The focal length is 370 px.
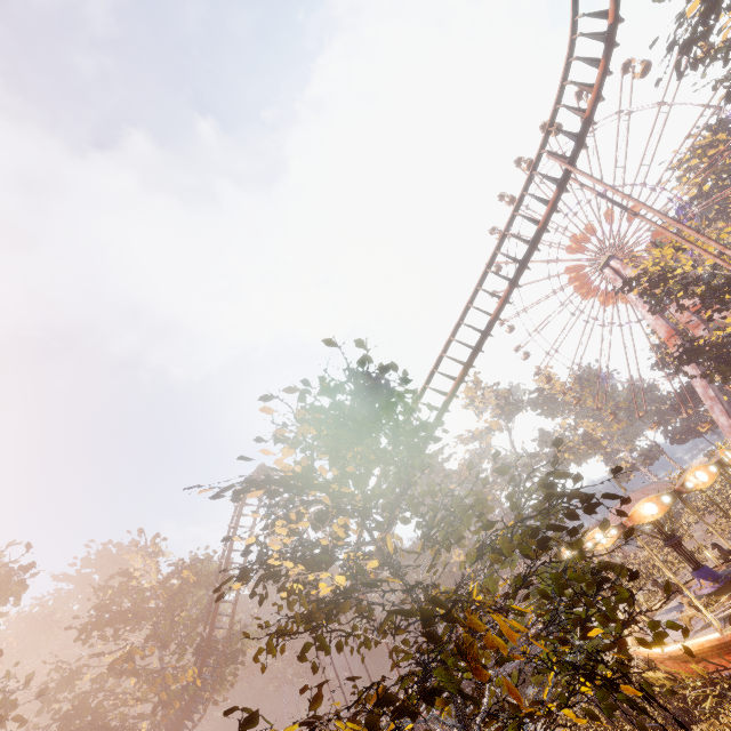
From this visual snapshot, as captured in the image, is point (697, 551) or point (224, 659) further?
point (224, 659)

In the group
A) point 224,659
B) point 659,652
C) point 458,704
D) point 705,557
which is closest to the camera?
point 458,704

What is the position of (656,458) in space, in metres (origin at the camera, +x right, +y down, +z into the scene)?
(58.55, 18.75, 73.62)

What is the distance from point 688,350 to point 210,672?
45.8 m

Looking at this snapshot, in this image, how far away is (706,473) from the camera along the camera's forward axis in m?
12.6

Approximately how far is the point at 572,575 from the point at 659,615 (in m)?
19.0

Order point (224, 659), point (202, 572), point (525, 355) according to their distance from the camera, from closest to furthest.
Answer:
point (224, 659)
point (202, 572)
point (525, 355)

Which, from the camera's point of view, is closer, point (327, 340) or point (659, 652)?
point (327, 340)

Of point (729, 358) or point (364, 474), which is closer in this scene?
point (364, 474)

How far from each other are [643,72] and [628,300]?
25.0 metres

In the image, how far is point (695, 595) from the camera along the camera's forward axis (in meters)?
14.0

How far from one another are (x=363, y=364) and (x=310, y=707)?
13.7 ft

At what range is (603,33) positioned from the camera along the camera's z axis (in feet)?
46.9

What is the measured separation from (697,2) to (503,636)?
125 ft

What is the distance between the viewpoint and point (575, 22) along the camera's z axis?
14484 millimetres

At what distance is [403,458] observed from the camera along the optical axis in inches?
213

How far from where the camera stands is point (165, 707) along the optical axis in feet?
83.5

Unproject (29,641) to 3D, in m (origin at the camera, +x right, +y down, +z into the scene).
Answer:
(-43.48, 35.66, 47.25)

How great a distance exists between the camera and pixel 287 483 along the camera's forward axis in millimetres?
4410

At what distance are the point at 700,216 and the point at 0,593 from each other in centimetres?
9659

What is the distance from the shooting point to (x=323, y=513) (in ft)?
15.0

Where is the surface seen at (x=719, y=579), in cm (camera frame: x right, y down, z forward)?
(1314, 796, 1359)

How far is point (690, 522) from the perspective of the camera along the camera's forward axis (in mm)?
35562
